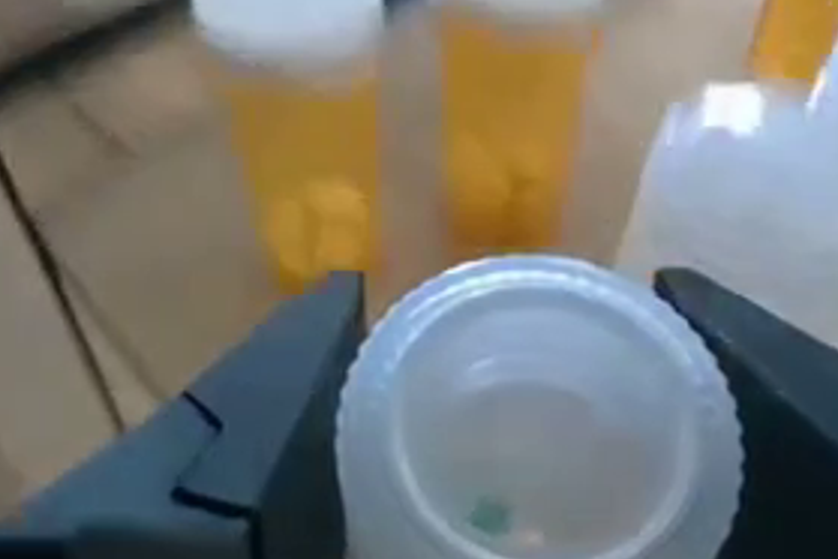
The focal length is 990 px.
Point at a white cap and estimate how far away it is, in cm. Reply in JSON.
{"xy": [289, 16], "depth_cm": 13.0}
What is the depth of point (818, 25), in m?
0.187
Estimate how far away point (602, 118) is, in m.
0.206
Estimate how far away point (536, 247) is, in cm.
18.1
